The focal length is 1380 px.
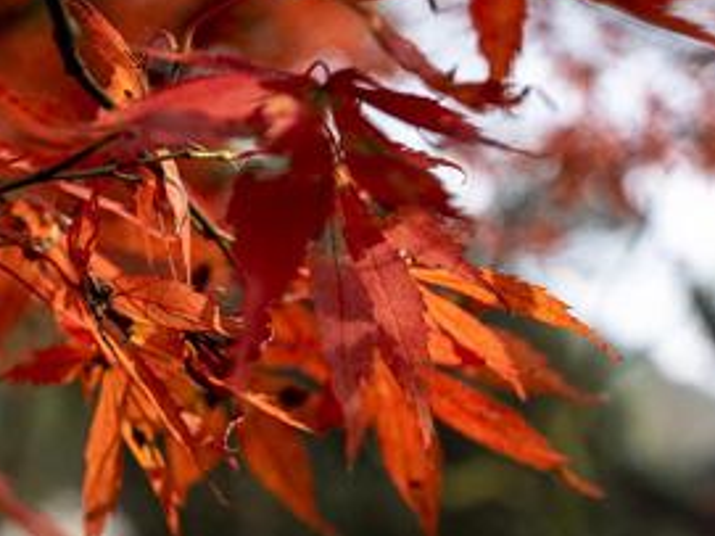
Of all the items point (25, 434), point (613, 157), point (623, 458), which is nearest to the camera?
point (613, 157)

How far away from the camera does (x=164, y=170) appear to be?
58 cm

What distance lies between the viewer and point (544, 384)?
70 cm

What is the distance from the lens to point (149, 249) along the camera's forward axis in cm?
65

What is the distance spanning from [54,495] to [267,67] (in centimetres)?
867

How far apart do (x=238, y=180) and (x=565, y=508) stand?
15.4 feet

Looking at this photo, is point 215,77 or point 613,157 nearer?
point 215,77

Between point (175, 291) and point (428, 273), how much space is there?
114 mm

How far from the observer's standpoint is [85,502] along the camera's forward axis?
0.69 metres

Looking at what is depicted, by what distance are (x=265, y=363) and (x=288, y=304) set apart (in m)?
0.03

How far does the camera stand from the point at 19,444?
3.79 meters

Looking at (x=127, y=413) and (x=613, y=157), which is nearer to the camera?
(x=127, y=413)

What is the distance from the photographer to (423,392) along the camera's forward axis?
0.53 m

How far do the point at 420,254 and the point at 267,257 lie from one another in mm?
92

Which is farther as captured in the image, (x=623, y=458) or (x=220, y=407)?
(x=623, y=458)

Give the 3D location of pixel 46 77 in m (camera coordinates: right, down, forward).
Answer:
(-0.49, -0.30, 2.14)

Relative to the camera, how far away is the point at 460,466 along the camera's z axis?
4067 mm

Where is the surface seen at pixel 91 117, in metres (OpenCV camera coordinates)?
(-0.12, -0.07, 0.64)

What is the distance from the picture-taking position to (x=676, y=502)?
35.6 ft

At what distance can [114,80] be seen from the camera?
1.99 ft

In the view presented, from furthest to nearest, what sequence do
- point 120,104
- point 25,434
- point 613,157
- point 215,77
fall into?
point 25,434 > point 613,157 > point 120,104 > point 215,77

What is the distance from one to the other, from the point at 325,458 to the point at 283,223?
123 inches

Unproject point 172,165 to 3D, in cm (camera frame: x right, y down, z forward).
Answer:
(-8, -4, 58)
